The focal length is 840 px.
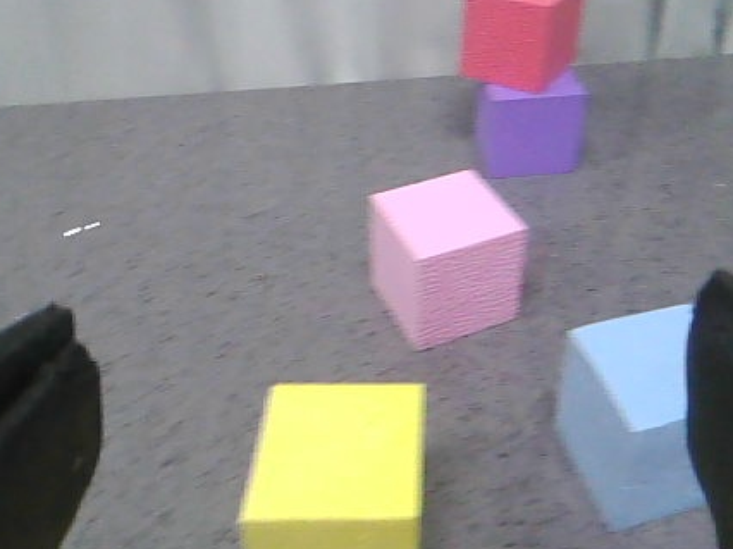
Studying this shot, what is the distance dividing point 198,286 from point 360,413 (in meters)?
0.19

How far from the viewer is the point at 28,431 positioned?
83 mm

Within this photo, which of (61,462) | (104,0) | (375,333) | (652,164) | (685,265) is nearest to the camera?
(61,462)

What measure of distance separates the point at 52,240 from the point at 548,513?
1.115ft

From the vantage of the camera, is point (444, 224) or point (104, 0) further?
point (104, 0)

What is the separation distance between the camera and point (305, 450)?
316 millimetres

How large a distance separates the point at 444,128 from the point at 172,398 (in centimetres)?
30.2

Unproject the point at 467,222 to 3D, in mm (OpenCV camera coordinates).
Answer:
(51, -26, 423)

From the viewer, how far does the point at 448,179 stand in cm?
45.5

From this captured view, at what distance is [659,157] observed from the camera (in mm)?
578

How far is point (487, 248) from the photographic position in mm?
415

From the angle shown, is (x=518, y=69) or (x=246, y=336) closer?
(x=246, y=336)

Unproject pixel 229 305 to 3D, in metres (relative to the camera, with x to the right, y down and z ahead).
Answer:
(-0.075, 0.017, 0.476)

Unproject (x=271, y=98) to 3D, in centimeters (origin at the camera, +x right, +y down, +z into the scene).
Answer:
(-7.7, -14.1, 67.3)

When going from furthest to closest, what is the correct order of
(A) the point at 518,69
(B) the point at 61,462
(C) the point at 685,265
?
(A) the point at 518,69
(C) the point at 685,265
(B) the point at 61,462

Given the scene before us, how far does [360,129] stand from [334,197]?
0.304 feet

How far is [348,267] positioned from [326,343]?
64 mm

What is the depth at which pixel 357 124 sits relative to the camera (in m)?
0.63

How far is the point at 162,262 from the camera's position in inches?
20.07

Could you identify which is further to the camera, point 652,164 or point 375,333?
point 652,164

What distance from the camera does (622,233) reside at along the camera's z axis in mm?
510

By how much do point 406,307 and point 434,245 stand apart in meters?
0.04

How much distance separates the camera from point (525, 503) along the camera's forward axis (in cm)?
36.6
